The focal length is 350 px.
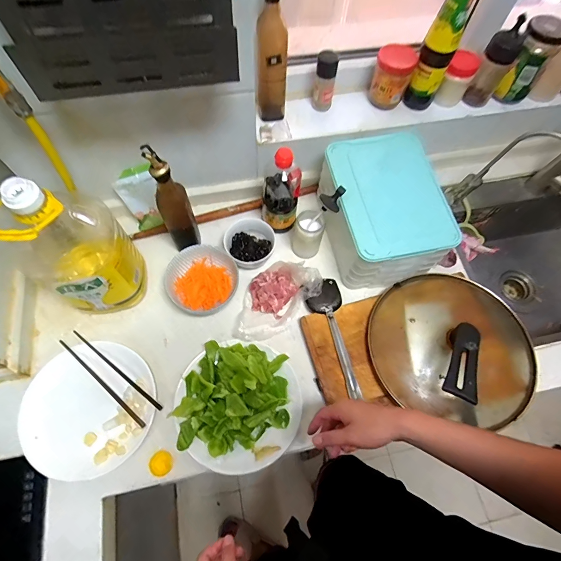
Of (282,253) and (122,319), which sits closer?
(122,319)

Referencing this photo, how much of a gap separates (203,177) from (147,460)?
59.1cm

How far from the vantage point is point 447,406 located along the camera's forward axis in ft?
2.106

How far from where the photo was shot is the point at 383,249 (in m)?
0.661

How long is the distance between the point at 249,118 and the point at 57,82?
329mm

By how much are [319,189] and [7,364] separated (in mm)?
745

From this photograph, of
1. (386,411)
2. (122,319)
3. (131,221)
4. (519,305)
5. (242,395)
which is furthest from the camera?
(519,305)

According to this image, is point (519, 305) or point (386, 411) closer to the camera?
point (386, 411)

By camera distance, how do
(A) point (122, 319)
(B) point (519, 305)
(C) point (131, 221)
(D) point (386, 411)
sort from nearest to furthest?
(D) point (386, 411) < (A) point (122, 319) < (C) point (131, 221) < (B) point (519, 305)

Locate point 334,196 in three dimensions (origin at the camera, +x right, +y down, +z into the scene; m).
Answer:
(0.109, -0.169, 0.703)

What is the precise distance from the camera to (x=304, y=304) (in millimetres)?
764

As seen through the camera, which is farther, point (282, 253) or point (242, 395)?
point (282, 253)

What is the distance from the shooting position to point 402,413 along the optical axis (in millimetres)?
481

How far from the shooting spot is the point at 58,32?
1.422 ft

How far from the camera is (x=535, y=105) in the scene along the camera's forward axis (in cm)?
81.5

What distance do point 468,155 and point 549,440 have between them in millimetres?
1347

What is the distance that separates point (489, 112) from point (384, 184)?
340 mm

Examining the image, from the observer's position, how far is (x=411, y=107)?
2.721 ft

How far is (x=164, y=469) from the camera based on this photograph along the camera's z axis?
0.648 metres

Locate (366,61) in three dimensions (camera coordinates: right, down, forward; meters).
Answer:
(0.196, -0.499, 0.798)

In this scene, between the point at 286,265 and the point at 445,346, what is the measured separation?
1.183 ft

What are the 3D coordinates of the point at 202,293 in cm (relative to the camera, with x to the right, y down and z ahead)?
(-16.5, 2.7, 73.6)

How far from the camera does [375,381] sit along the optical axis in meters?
0.693
